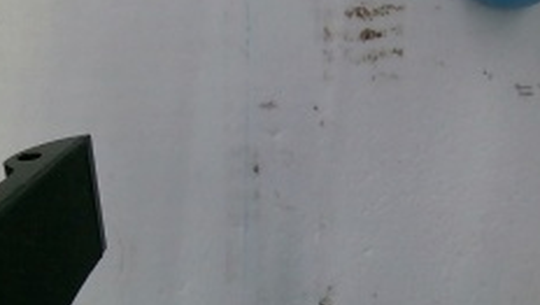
Q1. Could you estimate how far pixel (70, 178) is from the camera?
A1. Roughly 3.6 inches

Q2. Estimate how far pixel (396, 43) lies from pixel (529, 105) in the physical scene.
A2. Roughly 2.8 inches

Q3. Where along the depth axis is pixel (150, 77), counting from the camera?
A3. Roughly 9.9 inches

Q4. Depth reading at pixel (98, 64)?
A4. Roughly 10.0 inches

Q5. Camera-to-pixel (396, 43) range?
A5. Roughly 9.6 inches

Q6. Give me the direct distance from pixel (131, 45) to pixel (98, 64).
A6. Roughly 0.7 inches

Q7. Camera-to-pixel (529, 105) range?
A7. Roughly 9.5 inches

Q8. Pixel (131, 45) — depth?
A8. Roughly 9.9 inches

